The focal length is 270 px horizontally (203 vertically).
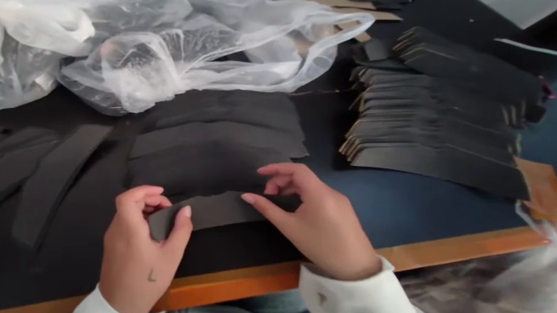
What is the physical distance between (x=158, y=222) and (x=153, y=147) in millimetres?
123

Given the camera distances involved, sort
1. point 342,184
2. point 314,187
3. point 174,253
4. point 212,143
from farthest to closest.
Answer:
1. point 342,184
2. point 212,143
3. point 314,187
4. point 174,253

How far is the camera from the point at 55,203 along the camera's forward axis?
24.6 centimetres

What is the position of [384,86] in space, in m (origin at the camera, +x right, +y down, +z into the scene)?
(0.135, -0.132, 0.456)

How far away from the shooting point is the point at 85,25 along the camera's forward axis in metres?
0.213

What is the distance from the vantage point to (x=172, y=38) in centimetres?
26.9

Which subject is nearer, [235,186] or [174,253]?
[174,253]

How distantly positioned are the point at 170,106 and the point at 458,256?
0.407m

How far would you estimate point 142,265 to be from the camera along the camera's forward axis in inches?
7.99

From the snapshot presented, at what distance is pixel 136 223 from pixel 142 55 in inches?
8.75

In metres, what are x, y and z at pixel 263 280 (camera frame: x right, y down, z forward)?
(-0.019, 0.168, 0.303)

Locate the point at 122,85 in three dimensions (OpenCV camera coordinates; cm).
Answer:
(-16.4, -10.3, 25.5)

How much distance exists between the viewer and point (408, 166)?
0.421m

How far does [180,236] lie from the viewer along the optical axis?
0.240 m

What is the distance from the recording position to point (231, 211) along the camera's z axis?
0.295 m

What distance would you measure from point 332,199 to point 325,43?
0.286 meters

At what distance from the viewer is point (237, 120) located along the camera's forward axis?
35.6 centimetres

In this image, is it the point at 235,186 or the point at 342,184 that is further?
the point at 342,184

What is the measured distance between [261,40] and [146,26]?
15.5 centimetres

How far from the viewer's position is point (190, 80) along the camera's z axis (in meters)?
0.334

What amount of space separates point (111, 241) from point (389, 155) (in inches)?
13.67

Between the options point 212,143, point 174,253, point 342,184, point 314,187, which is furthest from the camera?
point 342,184

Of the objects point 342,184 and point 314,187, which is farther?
point 342,184
